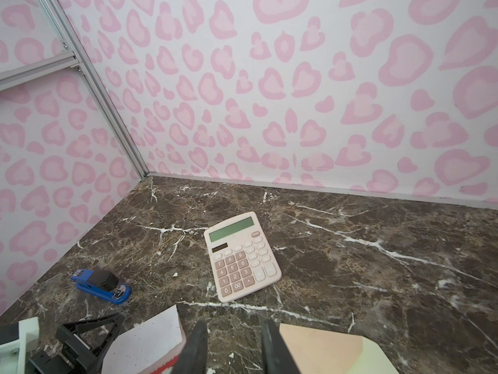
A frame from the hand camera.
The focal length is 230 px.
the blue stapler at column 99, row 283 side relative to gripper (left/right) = Left.
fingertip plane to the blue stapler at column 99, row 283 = 0.25 meters.
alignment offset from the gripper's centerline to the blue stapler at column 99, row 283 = Left by 0.25 meters, down by 0.26 meters.
